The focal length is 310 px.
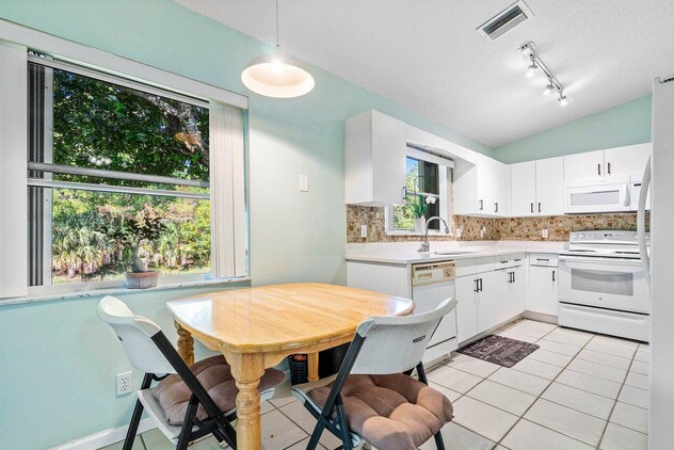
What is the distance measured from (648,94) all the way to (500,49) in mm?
2446

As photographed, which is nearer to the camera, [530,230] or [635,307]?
[635,307]

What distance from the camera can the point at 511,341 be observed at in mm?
3126

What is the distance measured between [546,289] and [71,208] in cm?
456

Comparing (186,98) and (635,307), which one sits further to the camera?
(635,307)

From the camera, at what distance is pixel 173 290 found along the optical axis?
1.80 meters

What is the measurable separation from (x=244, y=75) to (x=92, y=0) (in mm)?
888

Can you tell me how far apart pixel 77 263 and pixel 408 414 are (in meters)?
1.78

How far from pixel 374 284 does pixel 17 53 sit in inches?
95.5

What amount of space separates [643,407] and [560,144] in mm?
3394

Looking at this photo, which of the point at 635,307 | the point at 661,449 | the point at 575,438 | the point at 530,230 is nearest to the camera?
the point at 661,449

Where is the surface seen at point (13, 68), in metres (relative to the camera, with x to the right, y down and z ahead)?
(-1.49, -0.72, 1.42)

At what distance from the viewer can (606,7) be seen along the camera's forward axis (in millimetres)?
2249

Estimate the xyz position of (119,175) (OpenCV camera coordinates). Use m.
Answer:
(-1.22, -0.28, 1.74)

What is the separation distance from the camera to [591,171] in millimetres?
3750

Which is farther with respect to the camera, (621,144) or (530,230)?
(530,230)

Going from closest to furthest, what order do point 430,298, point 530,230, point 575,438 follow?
point 575,438 < point 430,298 < point 530,230

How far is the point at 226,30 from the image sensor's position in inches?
82.0

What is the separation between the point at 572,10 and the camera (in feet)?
7.37

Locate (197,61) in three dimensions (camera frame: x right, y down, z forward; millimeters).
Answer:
(-882, -1035, 1960)

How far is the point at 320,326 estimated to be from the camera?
1141mm

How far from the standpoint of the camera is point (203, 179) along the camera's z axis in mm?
2054

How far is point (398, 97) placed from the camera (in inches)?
124
